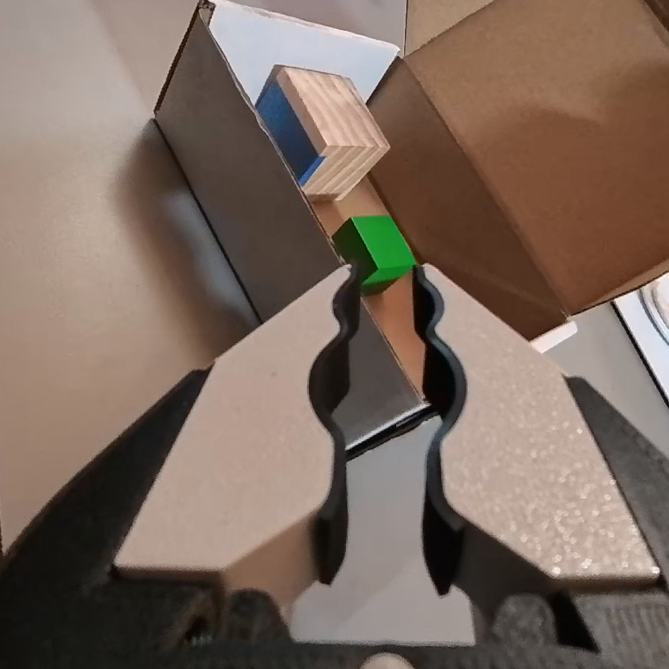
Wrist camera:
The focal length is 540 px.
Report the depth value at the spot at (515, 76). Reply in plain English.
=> The depth is 0.234 m.
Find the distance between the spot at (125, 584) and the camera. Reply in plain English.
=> The depth is 0.067 m.
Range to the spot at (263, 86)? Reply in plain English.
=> It's roughly 0.223 m from the lens.
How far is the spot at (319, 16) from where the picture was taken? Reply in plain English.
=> 0.335 m or so.
